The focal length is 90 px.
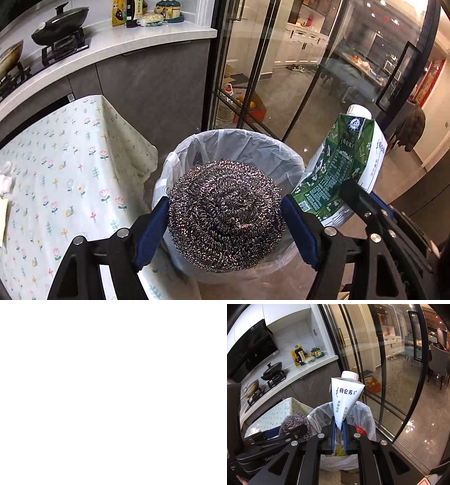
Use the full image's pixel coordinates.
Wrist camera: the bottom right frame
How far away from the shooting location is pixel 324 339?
28.22 inches

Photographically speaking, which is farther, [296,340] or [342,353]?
[296,340]

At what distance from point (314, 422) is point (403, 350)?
512 mm

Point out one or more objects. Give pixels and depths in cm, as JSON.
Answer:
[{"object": "milk carton", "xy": [346, 398], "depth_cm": 10.1}]

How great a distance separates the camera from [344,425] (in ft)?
0.318

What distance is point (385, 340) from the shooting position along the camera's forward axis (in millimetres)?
327

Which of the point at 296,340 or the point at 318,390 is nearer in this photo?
the point at 318,390

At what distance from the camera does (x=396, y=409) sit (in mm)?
531

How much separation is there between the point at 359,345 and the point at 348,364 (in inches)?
14.48

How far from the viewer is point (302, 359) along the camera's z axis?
0.887 meters

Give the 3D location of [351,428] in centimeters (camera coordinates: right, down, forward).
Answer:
(1.4, 3.4, 9.1)

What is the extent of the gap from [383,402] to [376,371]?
0.263 m

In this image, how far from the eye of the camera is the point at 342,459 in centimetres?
18.2

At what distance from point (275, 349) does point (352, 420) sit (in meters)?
1.248

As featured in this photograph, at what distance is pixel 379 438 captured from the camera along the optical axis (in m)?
0.823

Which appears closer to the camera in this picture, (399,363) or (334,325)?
(399,363)

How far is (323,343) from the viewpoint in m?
0.815

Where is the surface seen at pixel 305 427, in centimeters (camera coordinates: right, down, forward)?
(-6.0, 5.3, 13.7)
